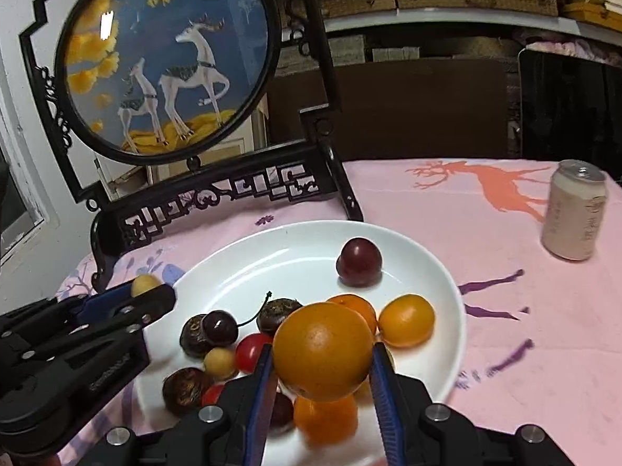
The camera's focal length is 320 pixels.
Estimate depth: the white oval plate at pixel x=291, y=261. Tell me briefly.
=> 32.7 centimetres.
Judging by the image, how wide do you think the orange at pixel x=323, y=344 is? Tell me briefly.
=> 3.5 centimetres
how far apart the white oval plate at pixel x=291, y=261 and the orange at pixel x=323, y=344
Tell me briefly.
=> 22.7 centimetres
